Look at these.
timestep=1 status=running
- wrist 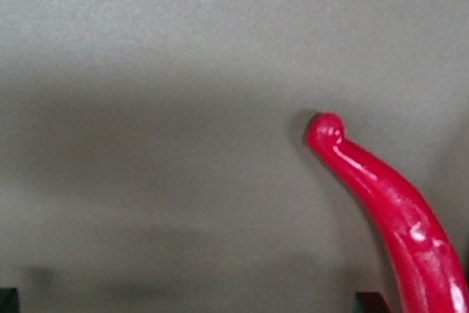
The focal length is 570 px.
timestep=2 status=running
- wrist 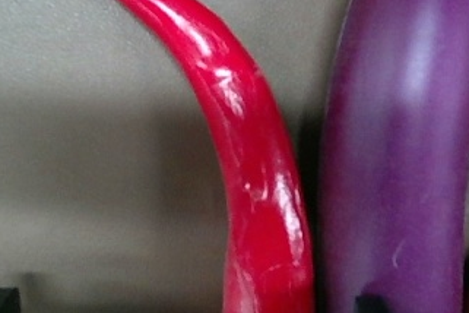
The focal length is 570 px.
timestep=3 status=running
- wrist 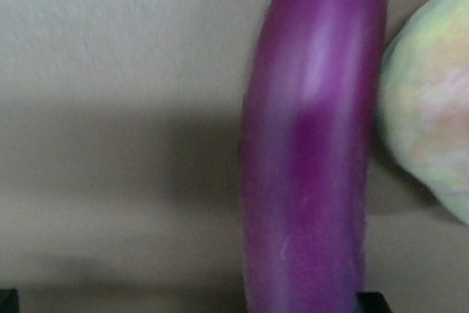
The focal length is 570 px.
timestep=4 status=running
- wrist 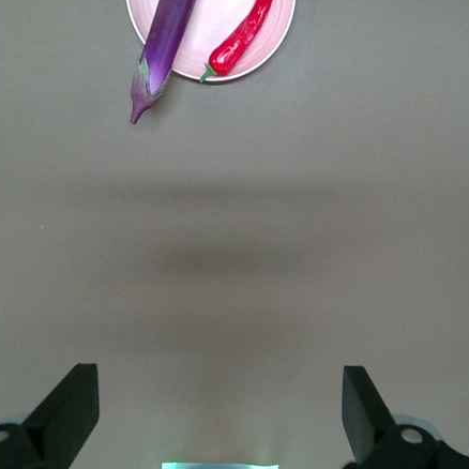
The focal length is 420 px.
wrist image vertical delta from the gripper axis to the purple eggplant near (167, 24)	up by 0.25 m
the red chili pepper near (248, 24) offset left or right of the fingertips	right by 0.01 m
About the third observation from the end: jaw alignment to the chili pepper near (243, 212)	right by 0.02 m, up by 0.03 m
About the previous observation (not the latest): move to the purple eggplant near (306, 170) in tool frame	right by 0.03 m, up by 0.04 m, forward by 0.00 m
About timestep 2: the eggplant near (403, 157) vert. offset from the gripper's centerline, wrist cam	up by 0.05 m
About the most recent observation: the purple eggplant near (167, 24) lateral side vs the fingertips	left
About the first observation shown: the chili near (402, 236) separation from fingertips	0.07 m
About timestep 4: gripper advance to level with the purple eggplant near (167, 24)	0.32 m
